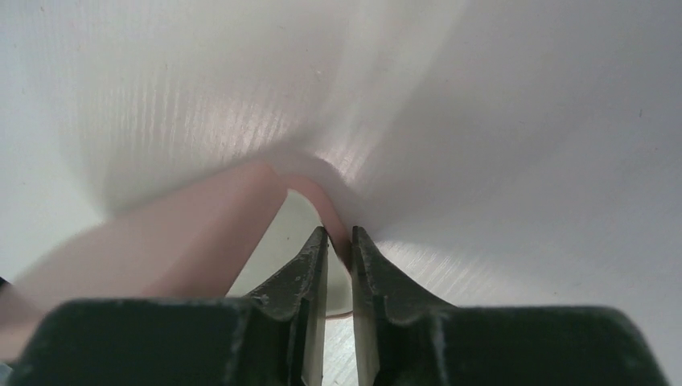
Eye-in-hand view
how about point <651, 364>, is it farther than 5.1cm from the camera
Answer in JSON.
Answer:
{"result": false}
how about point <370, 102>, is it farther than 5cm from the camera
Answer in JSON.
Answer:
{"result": true}
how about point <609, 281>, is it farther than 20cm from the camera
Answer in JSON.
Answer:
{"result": false}
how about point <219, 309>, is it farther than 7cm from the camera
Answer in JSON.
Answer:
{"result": false}
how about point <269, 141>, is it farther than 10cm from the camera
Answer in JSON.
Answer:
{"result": true}
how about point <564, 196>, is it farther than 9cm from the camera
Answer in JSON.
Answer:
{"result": true}
